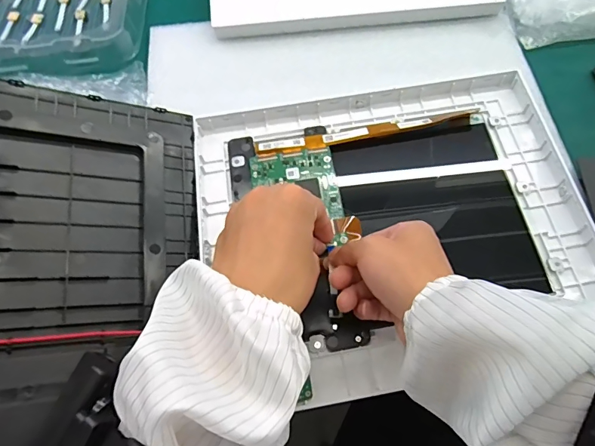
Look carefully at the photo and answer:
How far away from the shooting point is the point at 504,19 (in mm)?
436

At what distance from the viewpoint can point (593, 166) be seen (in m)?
0.35

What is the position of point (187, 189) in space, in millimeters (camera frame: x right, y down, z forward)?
(-90, -28, 361)

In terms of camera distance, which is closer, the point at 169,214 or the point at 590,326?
the point at 590,326

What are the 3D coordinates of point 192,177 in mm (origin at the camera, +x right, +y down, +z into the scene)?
(-87, -38, 367)

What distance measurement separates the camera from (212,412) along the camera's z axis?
0.19m

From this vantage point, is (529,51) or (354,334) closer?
(354,334)

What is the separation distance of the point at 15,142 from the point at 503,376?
334mm

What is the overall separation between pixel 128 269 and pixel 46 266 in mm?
50

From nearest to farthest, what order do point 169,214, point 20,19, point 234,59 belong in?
point 169,214 → point 234,59 → point 20,19

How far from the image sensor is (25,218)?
0.978 ft

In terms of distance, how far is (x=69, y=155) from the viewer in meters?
0.33

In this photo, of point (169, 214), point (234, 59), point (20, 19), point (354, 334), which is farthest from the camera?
point (20, 19)

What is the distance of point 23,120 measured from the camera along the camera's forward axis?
31.8 cm

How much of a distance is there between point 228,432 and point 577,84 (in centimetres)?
43.5

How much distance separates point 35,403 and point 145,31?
0.38 m

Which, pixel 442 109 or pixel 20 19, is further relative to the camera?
pixel 20 19

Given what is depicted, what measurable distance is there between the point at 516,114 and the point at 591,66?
112 millimetres

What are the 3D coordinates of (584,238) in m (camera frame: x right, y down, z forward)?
(0.230, 0.012, 0.325)

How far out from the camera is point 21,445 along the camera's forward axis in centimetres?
25.4

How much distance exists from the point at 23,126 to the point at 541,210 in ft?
1.31

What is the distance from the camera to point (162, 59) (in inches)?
17.47

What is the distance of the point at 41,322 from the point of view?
28.6 centimetres
